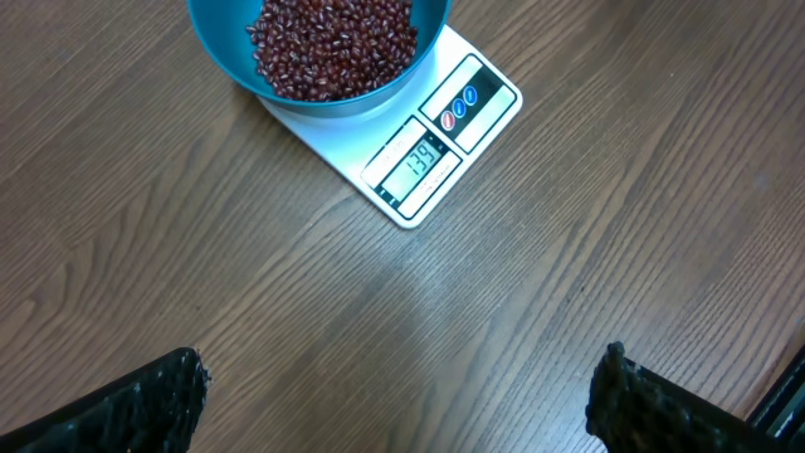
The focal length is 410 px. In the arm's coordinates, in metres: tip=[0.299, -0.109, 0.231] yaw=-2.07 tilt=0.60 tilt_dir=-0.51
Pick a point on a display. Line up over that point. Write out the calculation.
Display: pixel (413, 160)
Spot straight below the gripper: (399, 312)
Gap right in the image ≈ 0.010 m
Gap up in the image ≈ 0.122 m
Image right, in the arm's axes = (cos(yaw), sin(yaw)) = (cos(-2.07), sin(-2.07)) = (-0.479, -0.878)
Image up, in the arm's axes = (-sin(yaw), cos(yaw)) = (0.878, -0.479)
Move = gap right × image right + gap up × image up = 0.010 × (-0.479, -0.878) + 0.122 × (0.878, -0.479) = (0.102, -0.067) m
Goal = tip + move = (0.299, -0.109) + (0.102, -0.067) = (0.401, -0.176) m
Distance to move = √(0.102² + (-0.067)²) = 0.122 m
Lined up before the move (within 0.02 m)? 0.122 ≥ 0.02, so no
